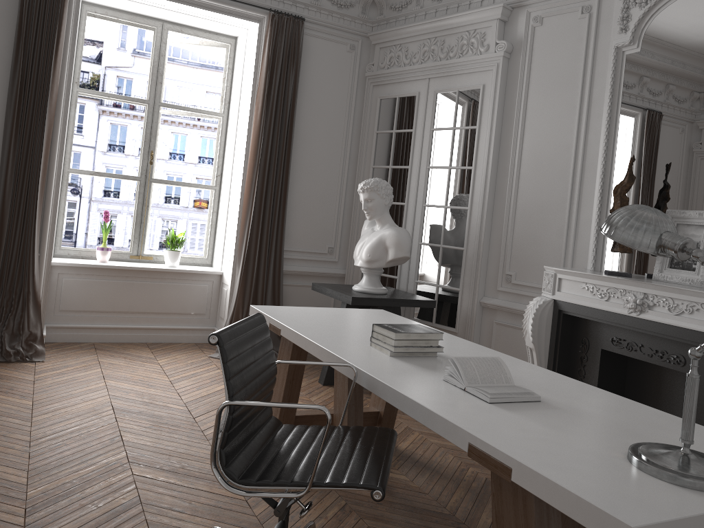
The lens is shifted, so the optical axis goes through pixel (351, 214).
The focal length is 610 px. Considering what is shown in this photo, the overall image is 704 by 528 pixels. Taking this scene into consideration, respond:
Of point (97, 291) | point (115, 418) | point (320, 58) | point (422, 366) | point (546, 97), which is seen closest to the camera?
point (422, 366)

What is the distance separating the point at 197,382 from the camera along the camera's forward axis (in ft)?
14.7

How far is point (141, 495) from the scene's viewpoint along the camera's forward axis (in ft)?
8.82

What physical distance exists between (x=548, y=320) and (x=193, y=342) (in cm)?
334

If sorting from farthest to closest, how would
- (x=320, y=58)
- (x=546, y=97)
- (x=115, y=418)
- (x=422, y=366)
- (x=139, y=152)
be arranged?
(x=139, y=152)
(x=320, y=58)
(x=546, y=97)
(x=115, y=418)
(x=422, y=366)

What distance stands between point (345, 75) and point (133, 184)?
4015mm

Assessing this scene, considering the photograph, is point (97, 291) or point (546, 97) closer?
point (546, 97)

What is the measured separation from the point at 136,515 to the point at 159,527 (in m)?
0.14

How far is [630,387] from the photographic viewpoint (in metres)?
3.78

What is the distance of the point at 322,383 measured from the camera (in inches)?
188

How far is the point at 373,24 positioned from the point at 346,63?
486 mm

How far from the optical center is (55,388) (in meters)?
4.00

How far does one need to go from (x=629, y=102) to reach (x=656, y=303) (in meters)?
1.44

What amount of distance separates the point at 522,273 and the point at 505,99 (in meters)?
1.39

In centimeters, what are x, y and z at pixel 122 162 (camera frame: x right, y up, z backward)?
(-317, 72, -841)

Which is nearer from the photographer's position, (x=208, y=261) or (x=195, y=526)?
(x=195, y=526)

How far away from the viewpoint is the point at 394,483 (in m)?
3.09

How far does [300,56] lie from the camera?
5663mm

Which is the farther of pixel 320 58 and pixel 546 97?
pixel 320 58

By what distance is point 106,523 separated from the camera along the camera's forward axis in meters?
2.43

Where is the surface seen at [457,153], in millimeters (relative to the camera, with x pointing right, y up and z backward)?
(883, 511, -5087)

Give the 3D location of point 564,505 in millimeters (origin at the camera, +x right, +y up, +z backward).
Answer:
(488, -667, -1393)

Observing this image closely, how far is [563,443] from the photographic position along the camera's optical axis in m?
1.70
